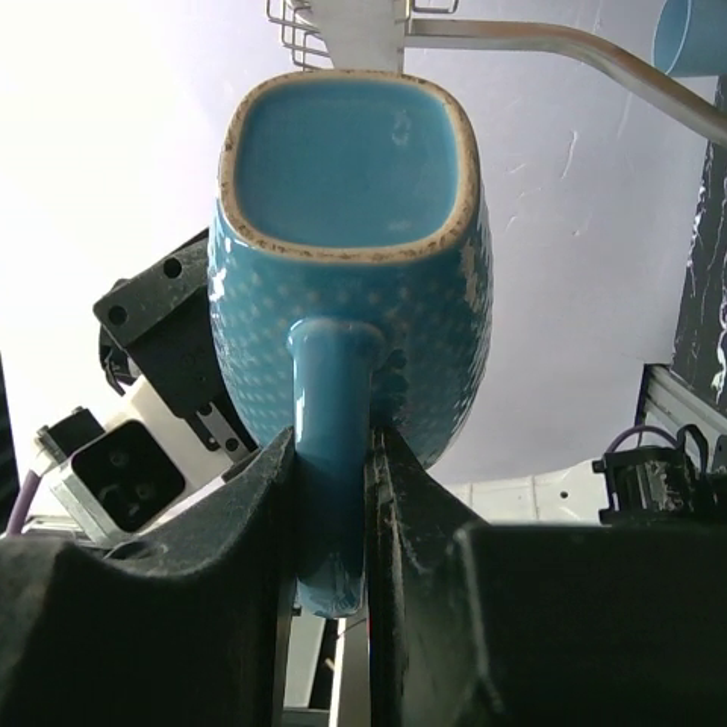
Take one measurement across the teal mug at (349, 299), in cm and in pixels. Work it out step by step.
Real size ≈ 11.8 cm
Endpoints: (349, 71), (349, 614)
Size in the image = 614 - 71 = 543 px
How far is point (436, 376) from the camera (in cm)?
14.0
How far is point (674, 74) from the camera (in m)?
0.540
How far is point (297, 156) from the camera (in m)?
0.121
